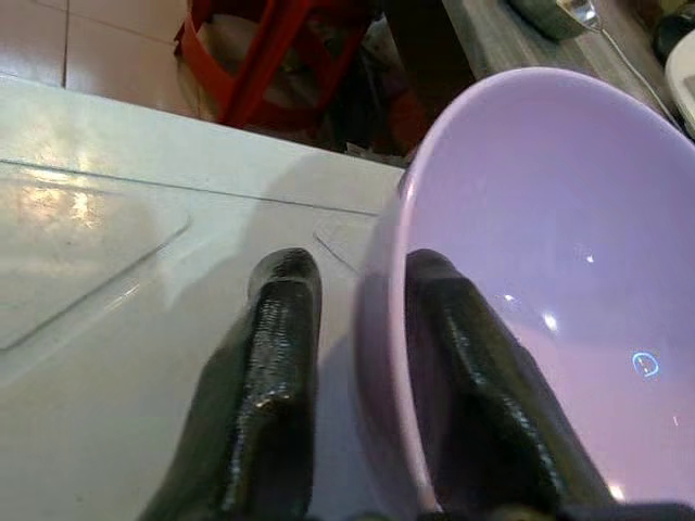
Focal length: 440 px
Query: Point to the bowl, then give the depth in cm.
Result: (542, 249), 15.1cm
